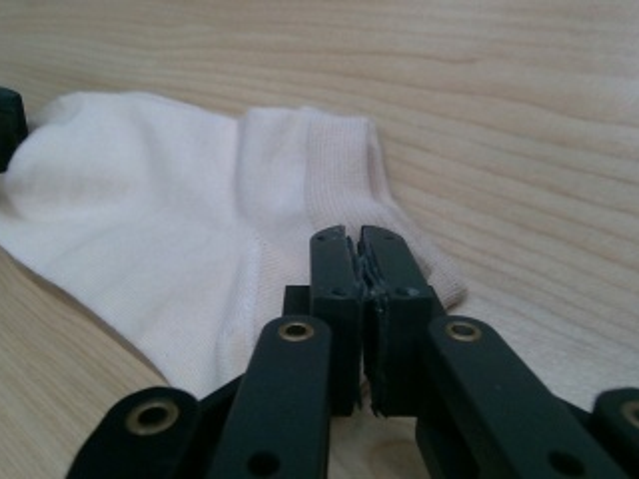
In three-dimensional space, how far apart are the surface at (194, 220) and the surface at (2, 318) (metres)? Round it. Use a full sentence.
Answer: From the surface at (194, 220) to the surface at (2, 318) it is 0.08 metres.
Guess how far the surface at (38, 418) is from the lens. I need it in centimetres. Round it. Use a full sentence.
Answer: From the lens, the surface at (38, 418) is about 13 centimetres away.
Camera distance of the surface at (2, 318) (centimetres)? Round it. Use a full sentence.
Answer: From the lens, the surface at (2, 318) is about 16 centimetres away.
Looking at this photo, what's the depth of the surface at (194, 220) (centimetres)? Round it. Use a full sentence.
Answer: The surface at (194, 220) has a depth from the camera of 14 centimetres.
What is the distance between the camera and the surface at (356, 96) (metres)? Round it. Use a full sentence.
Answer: The z-distance from the camera to the surface at (356, 96) is 0.16 metres.
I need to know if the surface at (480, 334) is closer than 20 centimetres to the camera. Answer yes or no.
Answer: yes
